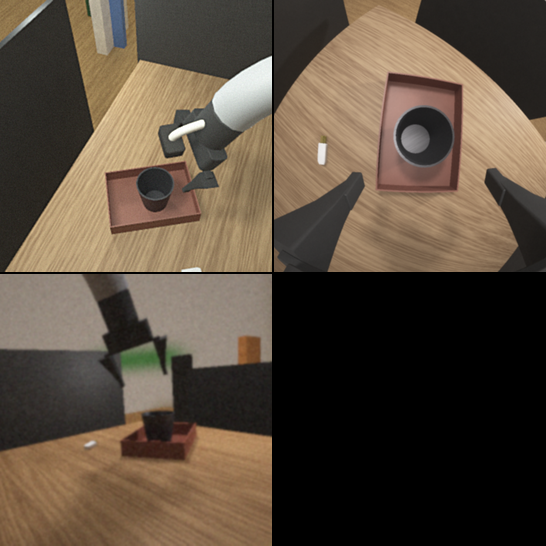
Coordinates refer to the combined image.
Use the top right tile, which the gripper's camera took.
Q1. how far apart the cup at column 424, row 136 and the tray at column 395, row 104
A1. The distance is about 8.3 cm.

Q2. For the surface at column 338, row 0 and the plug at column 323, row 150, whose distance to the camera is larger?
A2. My answer is the surface at column 338, row 0.

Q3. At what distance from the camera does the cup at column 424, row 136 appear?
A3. Somewhere near 28.2 cm.

